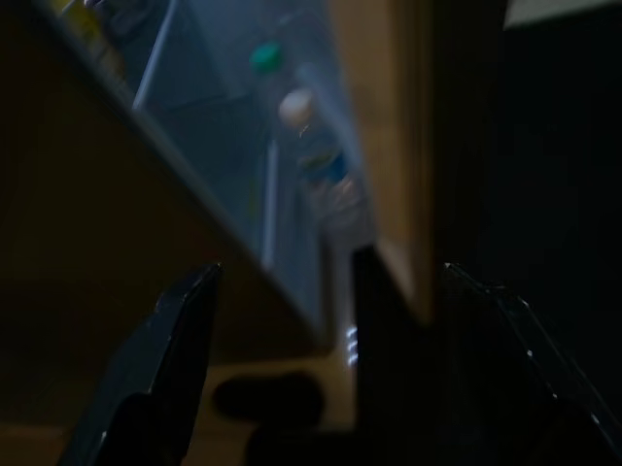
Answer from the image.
When you look at this picture and think about how far things are from the camera, which would you say is nearer, the spot at [301, 252] or the spot at [290, 287]?
=> spot at [290, 287]
which one is more distant the spot at [343, 273] or the spot at [151, 332]
=> spot at [343, 273]
Camera-to-spot at [328, 282] range in inches? Number only.
=> 29.0
Does the spot at [161, 344] lie farther from the camera than the spot at [272, 228]? (yes/no)
=> No.
What's the distance between the spot at [290, 287] and the spot at [343, 273] in inches? Number only.
=> 9.1
